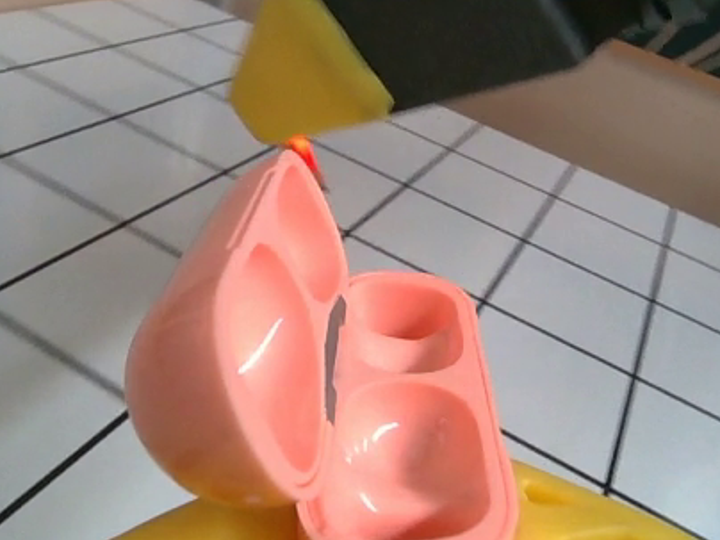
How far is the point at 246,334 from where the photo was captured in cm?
6.6

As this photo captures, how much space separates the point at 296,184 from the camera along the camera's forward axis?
0.10m

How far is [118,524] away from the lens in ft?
0.87

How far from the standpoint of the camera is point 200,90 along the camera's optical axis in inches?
23.51

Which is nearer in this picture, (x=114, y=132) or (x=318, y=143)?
(x=114, y=132)

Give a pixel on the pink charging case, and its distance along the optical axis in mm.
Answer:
(405, 480), 75 mm

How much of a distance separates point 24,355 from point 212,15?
1.811ft

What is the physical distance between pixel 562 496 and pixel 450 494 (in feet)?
0.04

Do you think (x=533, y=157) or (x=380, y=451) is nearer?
(x=380, y=451)

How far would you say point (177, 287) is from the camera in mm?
66

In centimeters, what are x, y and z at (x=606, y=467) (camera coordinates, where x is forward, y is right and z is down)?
(35.2, 12.4, 9.9)

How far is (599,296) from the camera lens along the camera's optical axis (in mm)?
486

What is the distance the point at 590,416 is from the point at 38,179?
13.88 inches

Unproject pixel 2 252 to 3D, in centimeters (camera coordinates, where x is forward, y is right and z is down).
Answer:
(37.1, -18.7, -1.0)

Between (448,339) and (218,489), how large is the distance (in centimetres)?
4.3

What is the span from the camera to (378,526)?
0.07 meters

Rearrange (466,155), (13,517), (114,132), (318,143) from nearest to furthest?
(13,517), (114,132), (318,143), (466,155)

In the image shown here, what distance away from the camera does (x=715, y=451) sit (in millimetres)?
382
